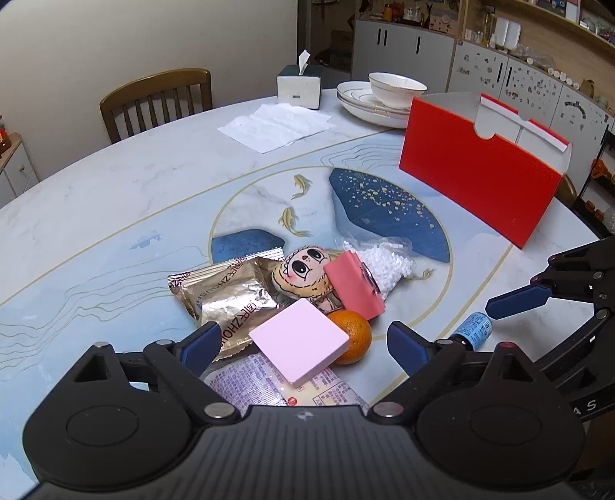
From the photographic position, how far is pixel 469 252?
27.3 cm

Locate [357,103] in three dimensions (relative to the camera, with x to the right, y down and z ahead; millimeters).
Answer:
(92, -266, 446)

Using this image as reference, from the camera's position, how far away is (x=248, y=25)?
93.7cm

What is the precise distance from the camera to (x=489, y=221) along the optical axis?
0.994 feet

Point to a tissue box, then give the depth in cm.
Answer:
(299, 87), 50.1 cm

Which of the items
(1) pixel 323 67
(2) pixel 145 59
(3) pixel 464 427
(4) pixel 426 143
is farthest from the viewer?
(1) pixel 323 67

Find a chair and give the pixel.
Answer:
[155, 85]

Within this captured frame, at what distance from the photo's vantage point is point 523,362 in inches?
2.73

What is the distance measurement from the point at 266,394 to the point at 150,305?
0.472 ft

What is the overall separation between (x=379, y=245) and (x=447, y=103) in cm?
30.8

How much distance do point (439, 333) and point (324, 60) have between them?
3.118 metres

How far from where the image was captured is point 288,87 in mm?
504

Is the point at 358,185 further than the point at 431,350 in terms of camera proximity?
Yes

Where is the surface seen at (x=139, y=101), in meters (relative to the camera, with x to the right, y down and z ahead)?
(-0.651, -0.611, 0.881)

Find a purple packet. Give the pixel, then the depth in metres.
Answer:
[265,384], 0.143 metres

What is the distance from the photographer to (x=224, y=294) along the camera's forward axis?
0.181 meters

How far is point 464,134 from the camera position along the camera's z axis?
27.8 centimetres

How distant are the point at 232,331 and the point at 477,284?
22.7 centimetres

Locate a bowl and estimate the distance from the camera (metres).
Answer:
(384, 96), 0.450 metres

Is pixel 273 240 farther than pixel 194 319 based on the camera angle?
Yes

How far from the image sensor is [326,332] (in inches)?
6.22
